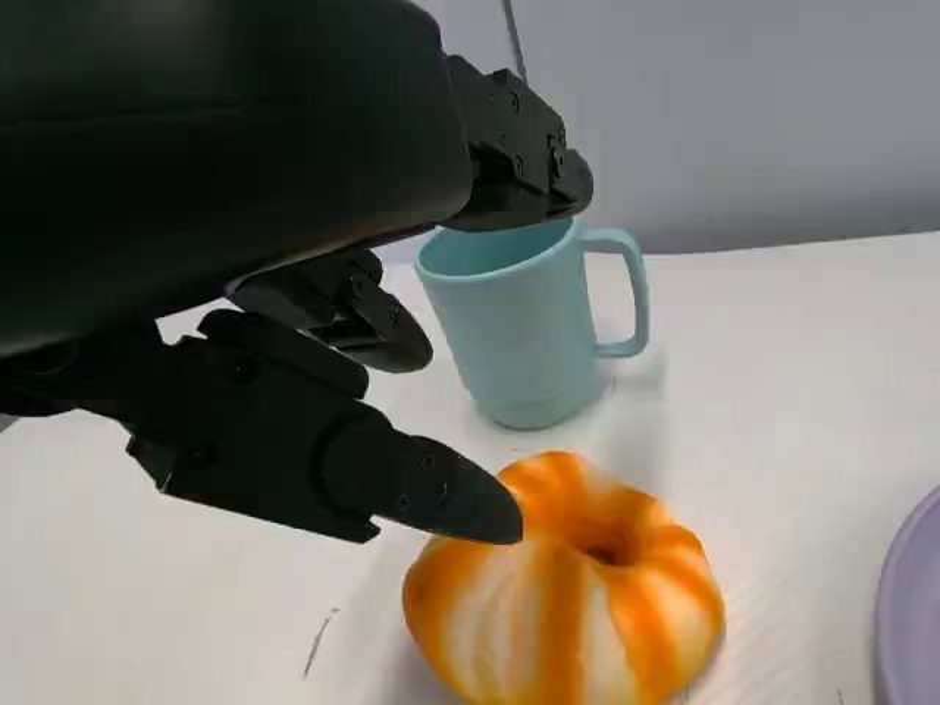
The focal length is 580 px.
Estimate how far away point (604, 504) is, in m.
0.221
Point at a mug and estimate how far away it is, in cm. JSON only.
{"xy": [507, 290], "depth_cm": 24.9}
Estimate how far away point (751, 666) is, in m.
0.188
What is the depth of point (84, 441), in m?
0.428
